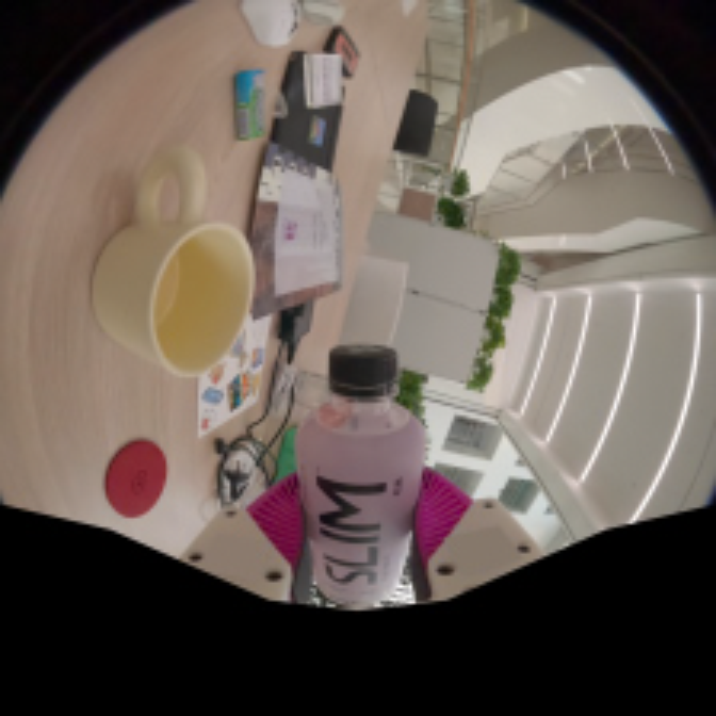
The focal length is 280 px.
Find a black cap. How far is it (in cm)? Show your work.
Pixel: (365, 372)
Opposite edges: (330, 372), (394, 372)
Span in the image = 394 - 330 = 64 px
Physical span ≈ 2.2 cm
Distance from the camera = focal length * physical span / span in the image = 280 * 2.2 / 64 = 9.6 cm
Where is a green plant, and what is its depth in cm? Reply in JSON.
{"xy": [500, 311], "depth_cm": 272.5}
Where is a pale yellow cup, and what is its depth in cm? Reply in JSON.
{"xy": [190, 295], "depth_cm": 17.7}
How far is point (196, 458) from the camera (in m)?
0.28
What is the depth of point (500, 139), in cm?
280.6
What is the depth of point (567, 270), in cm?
502.2
